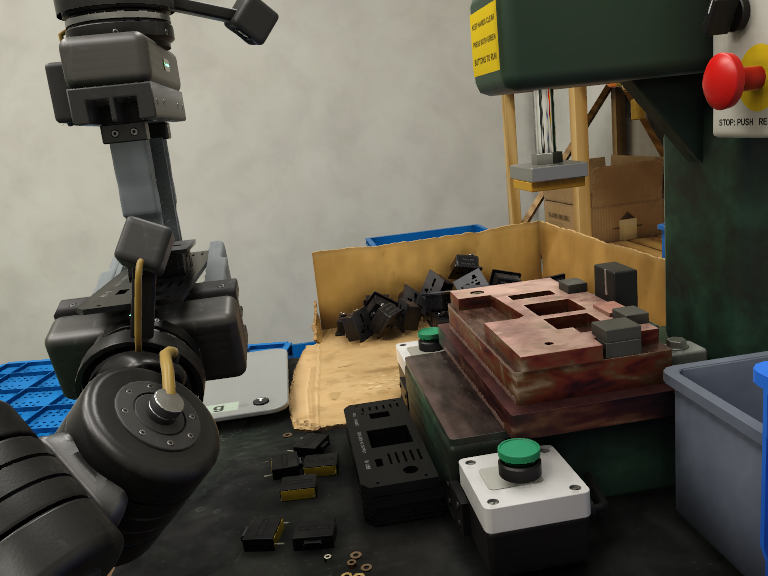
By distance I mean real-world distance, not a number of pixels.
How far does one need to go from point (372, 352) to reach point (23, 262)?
7.372 ft

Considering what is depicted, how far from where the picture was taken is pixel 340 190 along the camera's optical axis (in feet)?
9.259

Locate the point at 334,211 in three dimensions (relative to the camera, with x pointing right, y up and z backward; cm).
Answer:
(-20.1, 31.0, -283.7)

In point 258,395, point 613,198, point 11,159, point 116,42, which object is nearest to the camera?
point 116,42

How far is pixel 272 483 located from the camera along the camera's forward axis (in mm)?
626

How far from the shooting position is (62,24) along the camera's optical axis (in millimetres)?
2553

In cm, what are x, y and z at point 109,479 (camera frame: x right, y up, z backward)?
(-12.0, -8.4, -30.6)

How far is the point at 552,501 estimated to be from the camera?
0.443 metres

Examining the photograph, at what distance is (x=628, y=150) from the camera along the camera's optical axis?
2.114m

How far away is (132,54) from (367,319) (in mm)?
664

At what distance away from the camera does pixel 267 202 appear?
2791 mm

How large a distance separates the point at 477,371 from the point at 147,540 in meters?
0.318

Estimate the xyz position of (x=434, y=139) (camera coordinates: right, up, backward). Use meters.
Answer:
(0.204, 0.601, -2.832)

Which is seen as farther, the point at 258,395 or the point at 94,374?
the point at 258,395

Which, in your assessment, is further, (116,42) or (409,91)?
(409,91)

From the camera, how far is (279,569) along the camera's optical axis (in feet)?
1.645

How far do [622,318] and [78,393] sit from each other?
0.379 meters

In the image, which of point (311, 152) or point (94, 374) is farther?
point (311, 152)

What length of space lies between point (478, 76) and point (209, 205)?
2.311m

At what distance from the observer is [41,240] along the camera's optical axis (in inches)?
106.35

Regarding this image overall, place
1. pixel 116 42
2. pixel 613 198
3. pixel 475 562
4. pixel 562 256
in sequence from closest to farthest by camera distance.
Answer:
pixel 116 42 → pixel 475 562 → pixel 562 256 → pixel 613 198

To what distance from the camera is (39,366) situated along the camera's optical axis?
133.1cm

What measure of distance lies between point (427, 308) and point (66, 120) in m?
0.647
